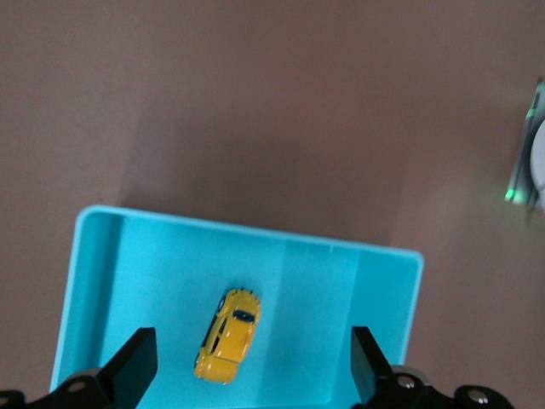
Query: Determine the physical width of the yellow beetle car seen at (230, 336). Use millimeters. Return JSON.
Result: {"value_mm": 49}
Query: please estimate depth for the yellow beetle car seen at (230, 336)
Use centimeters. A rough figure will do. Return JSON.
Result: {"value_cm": 33}
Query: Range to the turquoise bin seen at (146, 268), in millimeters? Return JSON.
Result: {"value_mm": 342}
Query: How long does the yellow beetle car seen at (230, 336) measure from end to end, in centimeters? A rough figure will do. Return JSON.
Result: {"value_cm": 10}
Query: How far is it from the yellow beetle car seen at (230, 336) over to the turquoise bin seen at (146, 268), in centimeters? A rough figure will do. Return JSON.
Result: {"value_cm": 11}
